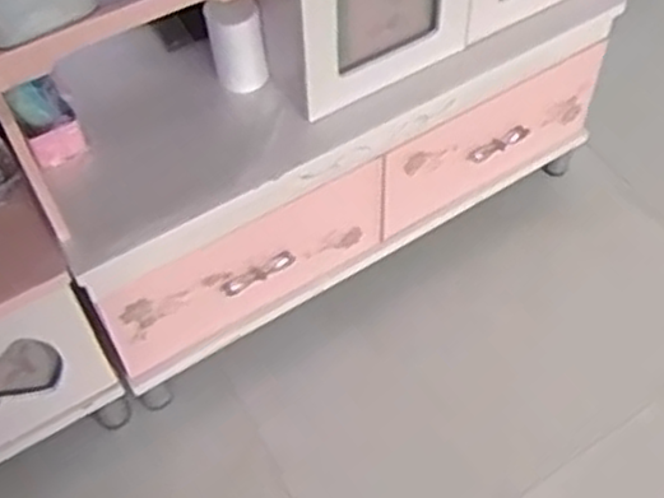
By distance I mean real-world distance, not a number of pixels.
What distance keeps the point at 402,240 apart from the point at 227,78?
45.6cm

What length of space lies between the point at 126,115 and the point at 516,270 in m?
0.765

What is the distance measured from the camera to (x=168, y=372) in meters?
1.362

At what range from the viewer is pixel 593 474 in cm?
140.5

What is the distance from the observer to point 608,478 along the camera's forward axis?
4.608ft

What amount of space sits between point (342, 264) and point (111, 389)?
38.5 cm

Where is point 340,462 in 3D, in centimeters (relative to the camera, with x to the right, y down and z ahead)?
(1.8, 34.7, 154.3)

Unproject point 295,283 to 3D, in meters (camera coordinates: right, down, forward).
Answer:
(-0.055, 0.048, 1.380)

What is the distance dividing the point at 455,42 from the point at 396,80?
3.91 inches

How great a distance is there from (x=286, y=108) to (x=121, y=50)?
0.246 metres

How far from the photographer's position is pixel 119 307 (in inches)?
45.72

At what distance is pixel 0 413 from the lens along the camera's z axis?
48.83 inches

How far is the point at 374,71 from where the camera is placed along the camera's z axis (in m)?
1.157

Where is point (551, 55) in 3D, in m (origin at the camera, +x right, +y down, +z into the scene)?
(0.328, -0.289, 1.282)

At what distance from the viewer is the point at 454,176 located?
4.642ft

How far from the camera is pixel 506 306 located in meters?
1.580

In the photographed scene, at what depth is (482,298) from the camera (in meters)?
1.593
